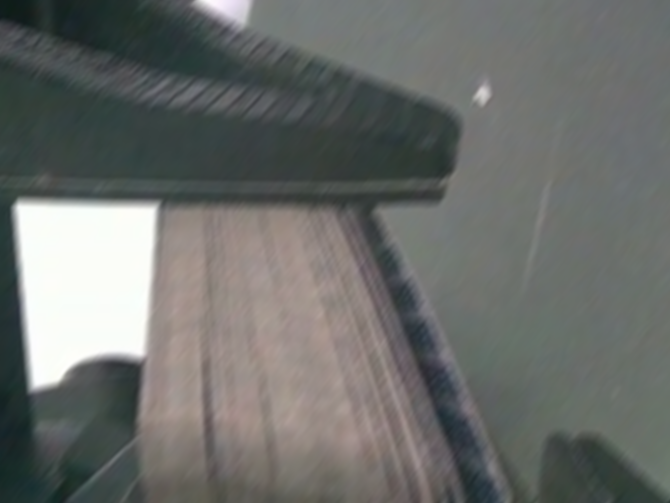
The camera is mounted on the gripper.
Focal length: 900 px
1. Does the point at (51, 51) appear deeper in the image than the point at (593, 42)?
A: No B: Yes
A
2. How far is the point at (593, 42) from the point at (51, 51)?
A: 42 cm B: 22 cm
B
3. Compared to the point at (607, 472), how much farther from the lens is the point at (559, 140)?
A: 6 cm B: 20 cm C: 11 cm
B
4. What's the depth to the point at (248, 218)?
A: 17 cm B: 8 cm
B
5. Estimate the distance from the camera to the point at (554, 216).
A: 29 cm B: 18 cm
A
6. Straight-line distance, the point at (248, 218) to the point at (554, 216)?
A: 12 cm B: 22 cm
B
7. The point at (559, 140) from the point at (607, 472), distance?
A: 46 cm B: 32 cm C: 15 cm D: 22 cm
D
